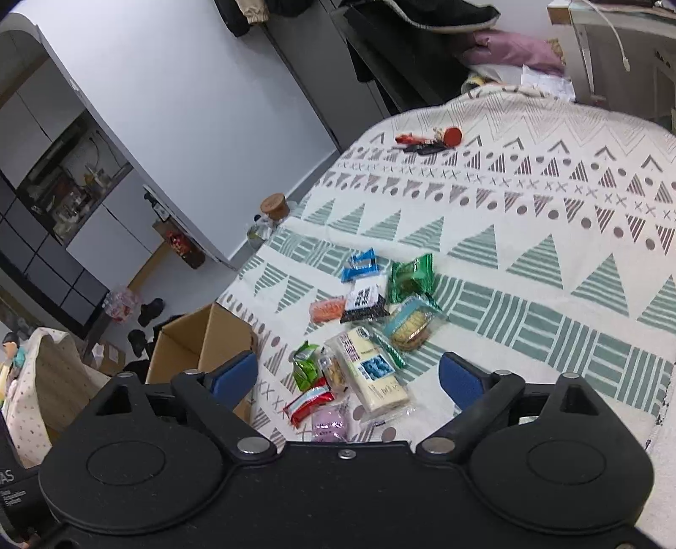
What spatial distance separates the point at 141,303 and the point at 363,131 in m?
1.923

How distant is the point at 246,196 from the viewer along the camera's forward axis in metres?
1.499

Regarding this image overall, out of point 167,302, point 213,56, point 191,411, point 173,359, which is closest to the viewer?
point 191,411

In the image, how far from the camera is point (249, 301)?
537 mm

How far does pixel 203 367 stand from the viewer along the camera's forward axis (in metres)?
0.344

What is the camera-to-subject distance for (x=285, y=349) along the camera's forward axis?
1.394 feet

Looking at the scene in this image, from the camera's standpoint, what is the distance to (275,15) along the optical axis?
1.115m

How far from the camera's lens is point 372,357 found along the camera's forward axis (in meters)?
0.325

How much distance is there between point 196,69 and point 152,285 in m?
1.592

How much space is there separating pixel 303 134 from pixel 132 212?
156.1cm

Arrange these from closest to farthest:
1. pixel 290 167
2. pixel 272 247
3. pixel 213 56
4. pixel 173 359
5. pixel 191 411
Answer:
pixel 191 411 → pixel 173 359 → pixel 272 247 → pixel 213 56 → pixel 290 167

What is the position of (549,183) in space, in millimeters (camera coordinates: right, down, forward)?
(283, -130, 362)

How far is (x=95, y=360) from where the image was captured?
1.434 metres

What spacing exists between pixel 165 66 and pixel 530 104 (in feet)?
4.651

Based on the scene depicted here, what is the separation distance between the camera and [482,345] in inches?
11.34

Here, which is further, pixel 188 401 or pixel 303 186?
pixel 303 186

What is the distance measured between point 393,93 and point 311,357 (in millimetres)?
708

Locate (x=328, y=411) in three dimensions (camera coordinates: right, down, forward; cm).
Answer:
(-2.0, 14.5, 31.8)

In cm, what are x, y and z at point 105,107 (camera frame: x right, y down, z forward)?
(-102.1, -72.0, 89.2)

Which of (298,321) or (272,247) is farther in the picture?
(272,247)

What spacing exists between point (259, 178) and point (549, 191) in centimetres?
142.2

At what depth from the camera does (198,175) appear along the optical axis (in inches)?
51.17

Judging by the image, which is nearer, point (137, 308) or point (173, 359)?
point (173, 359)
